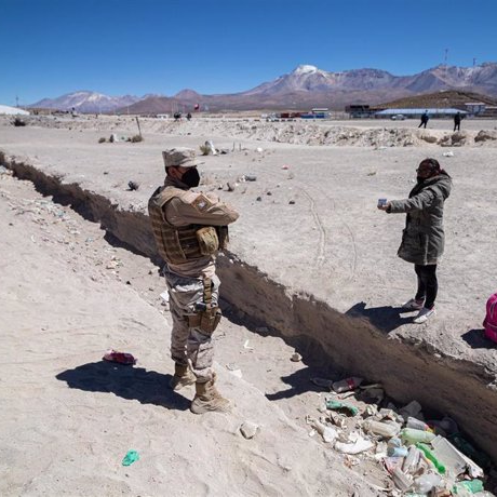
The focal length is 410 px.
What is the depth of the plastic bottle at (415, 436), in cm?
379.7
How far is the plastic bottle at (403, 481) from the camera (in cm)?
336.5
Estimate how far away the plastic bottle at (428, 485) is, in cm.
331.8
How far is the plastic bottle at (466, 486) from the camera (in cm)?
344.9
